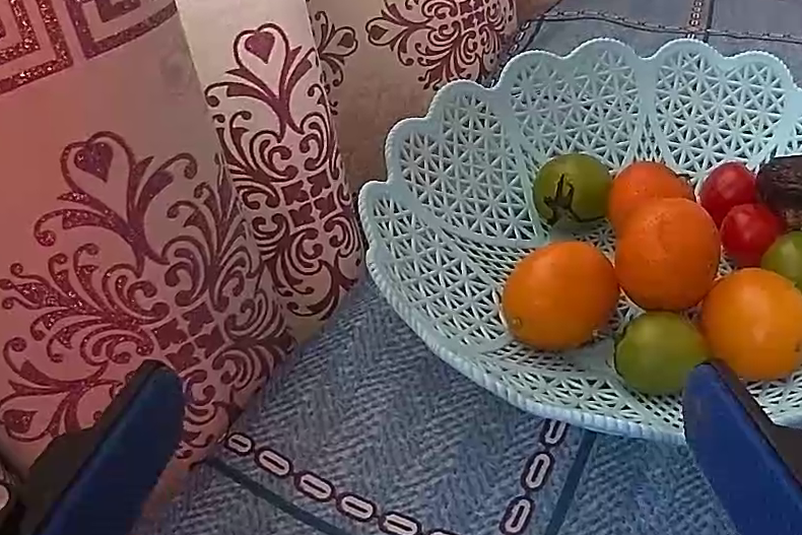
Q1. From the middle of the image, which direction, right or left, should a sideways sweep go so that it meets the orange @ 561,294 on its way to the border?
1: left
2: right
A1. 2: right

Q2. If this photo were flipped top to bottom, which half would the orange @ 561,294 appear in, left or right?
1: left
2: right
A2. 2: right

